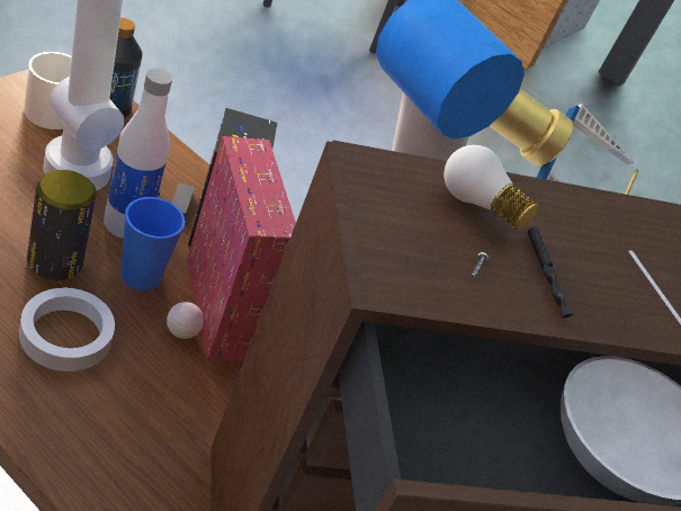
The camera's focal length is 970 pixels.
(1) What distance is the bottle seen at (x=140, y=152) from the camera at (inches)? Roughly is fine.
Solution: 45 inches
(2) Is the distance from the camera to the can seen at (x=60, y=224) smaller than the distance from the camera to the point at (x=394, y=109)? Return a boolean.
Solution: True
(3) How far away does the ball seen at (x=185, y=320) sit from the point where this was shot (inches)? Roughly is fine.
Solution: 44 inches
(4) Please tell me the depth of the point at (x=106, y=53) as seen from the camera. In inches, please. Roughly is fine.
Solution: 45 inches
(5) From where the camera stands, is the point at (x=84, y=303) or the point at (x=243, y=107) closer?
Solution: The point at (x=84, y=303)
(6) I'd like to know which is nearer the camera: the point at (x=184, y=115) or the point at (x=242, y=446).
Solution: The point at (x=242, y=446)
(7) How far from the camera would you say the point at (x=145, y=208) is (inches)? Roughly is fine.
Solution: 45 inches
(8) What is the direct line distance between the bottle seen at (x=140, y=152) and the point at (x=394, y=109) (inches)? Roughly is fine.
Solution: 74 inches
